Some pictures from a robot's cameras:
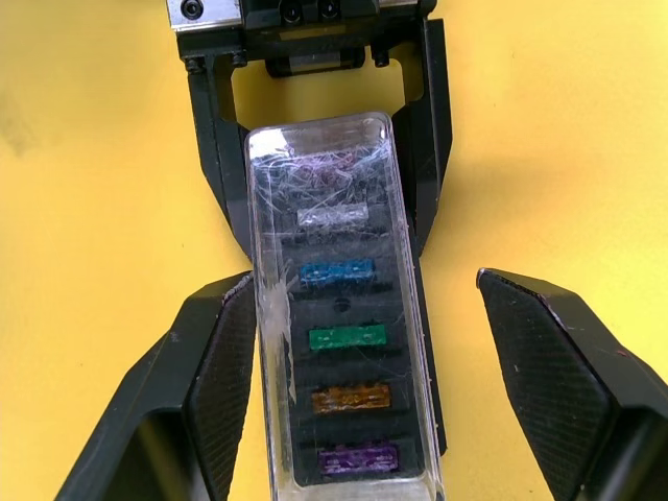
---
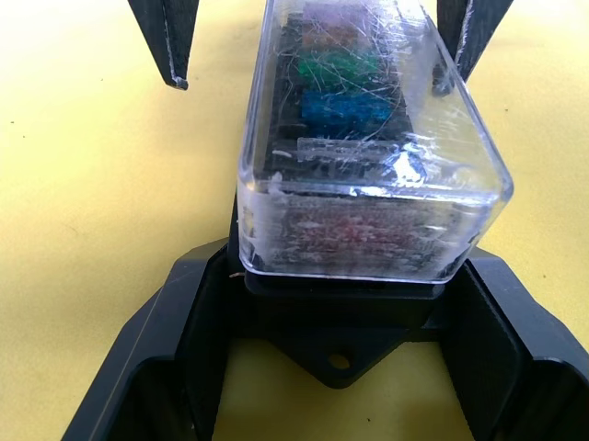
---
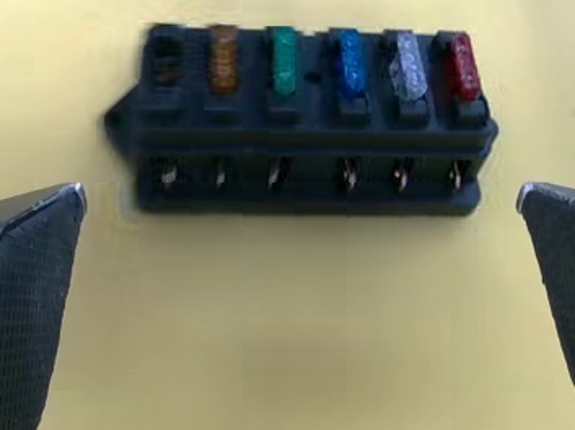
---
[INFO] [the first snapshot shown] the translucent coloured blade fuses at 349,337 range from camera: 4.2 in
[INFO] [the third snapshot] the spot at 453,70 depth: 6.6 in
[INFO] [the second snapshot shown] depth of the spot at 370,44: 3.3 in
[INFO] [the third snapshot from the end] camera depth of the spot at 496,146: 6.0 in
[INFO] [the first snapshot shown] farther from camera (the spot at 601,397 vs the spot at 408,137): the spot at 408,137
